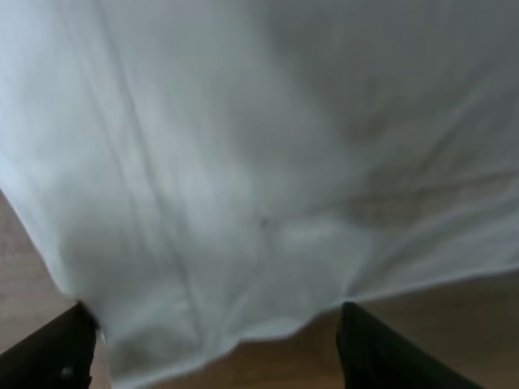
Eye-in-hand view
Which way must you shift to be aligned with the white fabric at (263, 158): left or right? Answer: right
Give the up/down error between the gripper's forward axis and the white fabric at (263, 158), measured in the wrist camera view. Answer: up 0.05 meters
